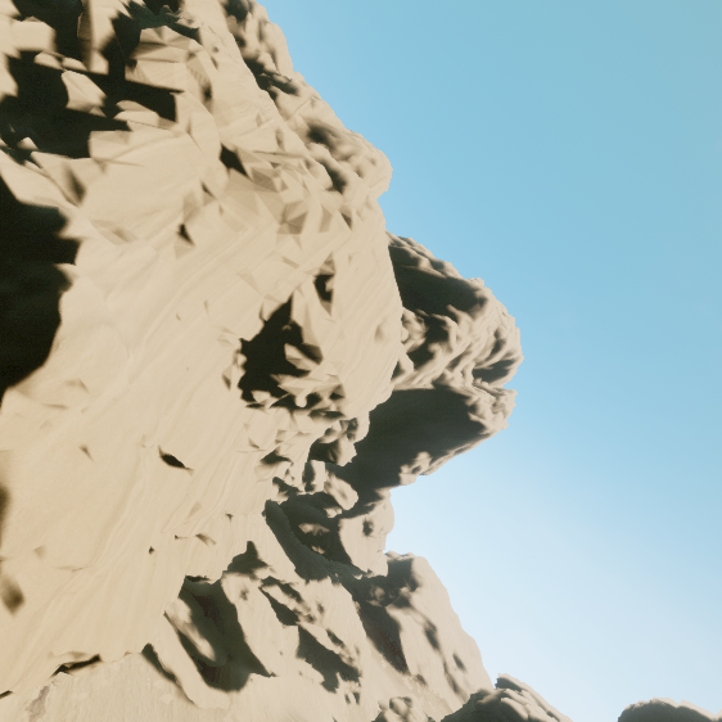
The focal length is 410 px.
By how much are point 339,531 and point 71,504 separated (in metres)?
51.2

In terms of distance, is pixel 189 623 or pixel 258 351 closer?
pixel 258 351

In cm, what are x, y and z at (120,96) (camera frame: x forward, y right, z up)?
(1430, -842, 924)

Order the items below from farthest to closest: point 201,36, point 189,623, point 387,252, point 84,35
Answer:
1. point 189,623
2. point 387,252
3. point 201,36
4. point 84,35

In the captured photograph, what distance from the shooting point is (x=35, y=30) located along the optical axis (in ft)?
44.2

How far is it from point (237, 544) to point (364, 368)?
53.6 feet

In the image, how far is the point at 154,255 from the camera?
34.6 feet

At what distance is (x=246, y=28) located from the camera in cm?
3234

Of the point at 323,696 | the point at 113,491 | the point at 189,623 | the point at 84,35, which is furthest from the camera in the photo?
the point at 323,696

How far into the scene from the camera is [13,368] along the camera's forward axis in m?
5.67

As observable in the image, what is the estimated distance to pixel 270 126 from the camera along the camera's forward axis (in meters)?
20.5

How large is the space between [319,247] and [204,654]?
1425 inches

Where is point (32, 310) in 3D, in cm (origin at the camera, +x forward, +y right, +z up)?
(603, -488, 76)

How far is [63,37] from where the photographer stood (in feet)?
46.6

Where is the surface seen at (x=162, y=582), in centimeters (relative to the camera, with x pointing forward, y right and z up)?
(1231, -602, -674)

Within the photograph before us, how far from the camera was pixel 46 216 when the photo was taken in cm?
768

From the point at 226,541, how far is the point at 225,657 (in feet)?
68.1

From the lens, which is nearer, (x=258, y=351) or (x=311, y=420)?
(x=258, y=351)

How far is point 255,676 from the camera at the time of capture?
38462 millimetres

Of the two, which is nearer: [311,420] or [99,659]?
[99,659]

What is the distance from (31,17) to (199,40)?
20.6 ft

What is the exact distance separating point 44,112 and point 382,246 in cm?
1470

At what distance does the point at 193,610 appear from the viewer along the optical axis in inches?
1456
